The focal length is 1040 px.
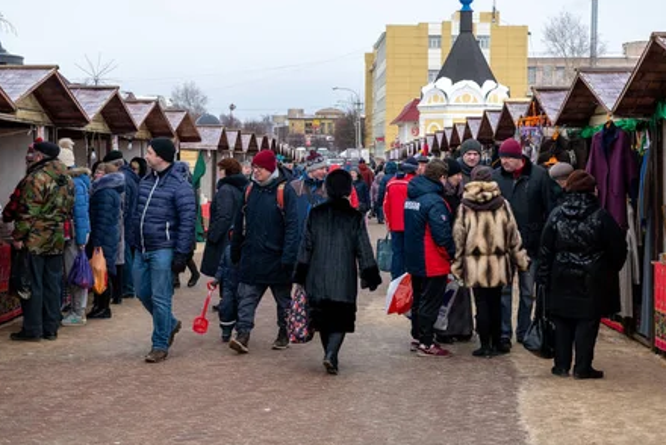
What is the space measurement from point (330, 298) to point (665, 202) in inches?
146

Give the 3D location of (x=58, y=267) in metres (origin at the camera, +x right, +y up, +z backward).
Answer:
(-2.79, -0.45, -10.56)

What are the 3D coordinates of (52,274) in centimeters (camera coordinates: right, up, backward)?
(-284, -53, -1052)

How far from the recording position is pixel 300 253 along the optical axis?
903 cm

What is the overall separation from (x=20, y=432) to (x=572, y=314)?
4469 millimetres

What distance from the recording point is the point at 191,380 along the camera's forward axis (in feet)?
28.2

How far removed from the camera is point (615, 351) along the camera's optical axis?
1018 centimetres

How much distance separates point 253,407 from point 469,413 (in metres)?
1.57

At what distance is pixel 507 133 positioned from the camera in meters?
20.1

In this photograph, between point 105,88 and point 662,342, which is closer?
point 662,342

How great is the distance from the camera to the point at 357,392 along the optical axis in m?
8.21

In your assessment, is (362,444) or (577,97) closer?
(362,444)

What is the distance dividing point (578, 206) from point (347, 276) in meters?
2.03

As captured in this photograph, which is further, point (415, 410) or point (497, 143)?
point (497, 143)

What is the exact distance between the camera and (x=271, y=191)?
970 centimetres

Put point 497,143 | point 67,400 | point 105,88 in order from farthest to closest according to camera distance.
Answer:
1. point 497,143
2. point 105,88
3. point 67,400

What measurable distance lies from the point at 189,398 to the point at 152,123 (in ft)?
45.2

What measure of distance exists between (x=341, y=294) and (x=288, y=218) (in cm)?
109

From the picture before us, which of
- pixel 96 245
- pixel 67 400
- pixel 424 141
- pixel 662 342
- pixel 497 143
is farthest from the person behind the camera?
pixel 424 141

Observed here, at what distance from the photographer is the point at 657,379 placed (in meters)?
8.78

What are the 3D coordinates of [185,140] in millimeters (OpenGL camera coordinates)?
(-3485, 1948, -24493)

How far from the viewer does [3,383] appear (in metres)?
8.44

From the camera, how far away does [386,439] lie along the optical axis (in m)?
6.77
